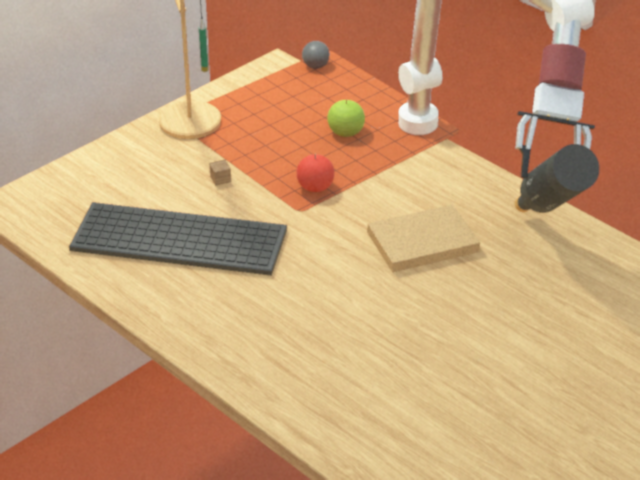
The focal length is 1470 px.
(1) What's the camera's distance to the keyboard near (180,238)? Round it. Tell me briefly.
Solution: The keyboard near (180,238) lies at roughly 2.5m from the camera.
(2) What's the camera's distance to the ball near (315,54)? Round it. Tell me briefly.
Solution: The ball near (315,54) lies at roughly 3.0m from the camera.
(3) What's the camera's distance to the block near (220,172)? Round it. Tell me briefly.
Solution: The block near (220,172) lies at roughly 2.7m from the camera.
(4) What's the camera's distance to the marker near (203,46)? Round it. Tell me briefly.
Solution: The marker near (203,46) lies at roughly 2.6m from the camera.
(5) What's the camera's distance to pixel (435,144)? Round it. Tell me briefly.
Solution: Pixel (435,144) lies at roughly 2.8m from the camera.
